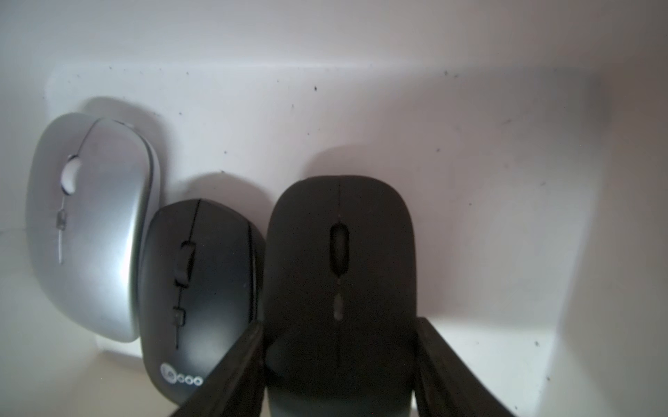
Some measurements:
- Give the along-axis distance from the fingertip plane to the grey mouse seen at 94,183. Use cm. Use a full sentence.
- Counting only the direction the gripper points, the grey mouse seen at 94,183 is ahead of the jaw tips by 2.9cm.
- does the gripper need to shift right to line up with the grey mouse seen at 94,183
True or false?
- false
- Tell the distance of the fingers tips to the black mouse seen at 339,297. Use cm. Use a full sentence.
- Measured from the fingertips, the black mouse seen at 339,297 is 2.6cm away.
